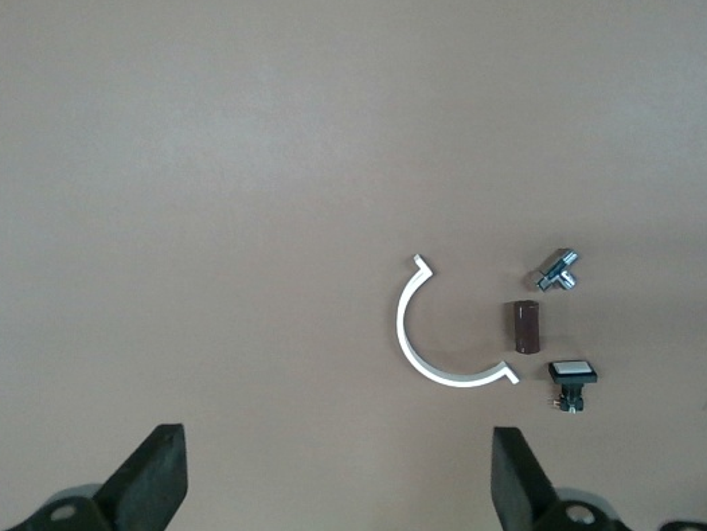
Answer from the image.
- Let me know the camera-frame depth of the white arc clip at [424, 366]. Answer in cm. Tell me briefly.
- It's about 64.7 centimetres away.
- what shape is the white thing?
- it's a curved arc, a bit like a letter c, with bent ends.
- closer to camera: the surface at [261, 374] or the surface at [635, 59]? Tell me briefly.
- The surface at [635, 59] is closest.
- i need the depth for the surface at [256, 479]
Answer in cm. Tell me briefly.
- About 71.8 centimetres.
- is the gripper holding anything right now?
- no, the gripper is open and isn't holding anything.
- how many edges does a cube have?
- a cube has 12 edges.
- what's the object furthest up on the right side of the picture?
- a shiny metal pipe fitting
